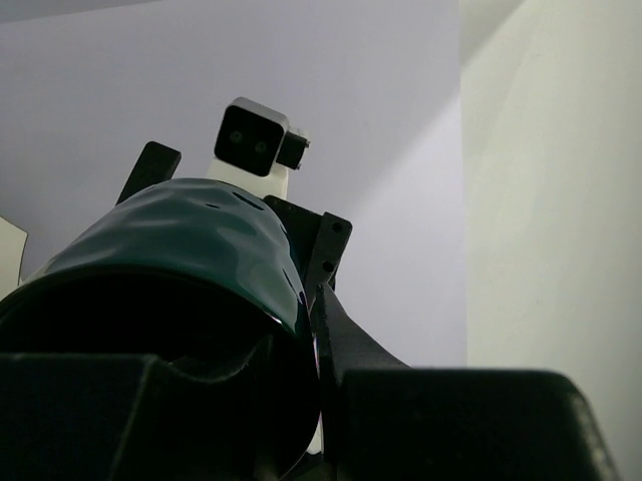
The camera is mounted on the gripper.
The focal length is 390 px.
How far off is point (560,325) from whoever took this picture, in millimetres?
1177 mm
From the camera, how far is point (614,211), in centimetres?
108.5 cm
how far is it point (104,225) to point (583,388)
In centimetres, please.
160.2 cm
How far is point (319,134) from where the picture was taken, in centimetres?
75.5 cm
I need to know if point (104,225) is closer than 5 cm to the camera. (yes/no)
No
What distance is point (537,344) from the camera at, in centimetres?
117.7 cm
